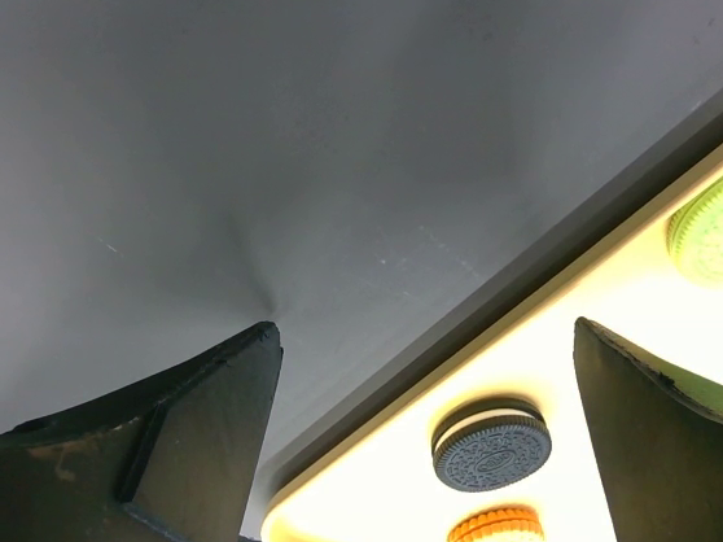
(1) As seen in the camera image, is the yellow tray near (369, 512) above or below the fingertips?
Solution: below
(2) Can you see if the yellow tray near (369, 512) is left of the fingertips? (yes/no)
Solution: yes
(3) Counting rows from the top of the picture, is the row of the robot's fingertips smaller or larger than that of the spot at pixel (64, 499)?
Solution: smaller
